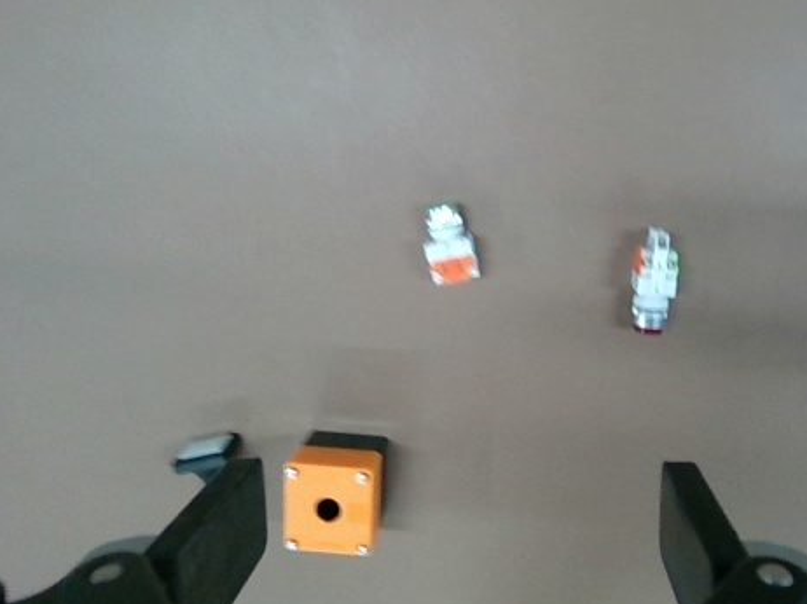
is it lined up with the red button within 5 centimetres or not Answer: No
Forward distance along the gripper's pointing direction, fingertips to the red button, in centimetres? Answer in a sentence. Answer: The approach-axis offset between the TCP and the red button is 37.3 centimetres.
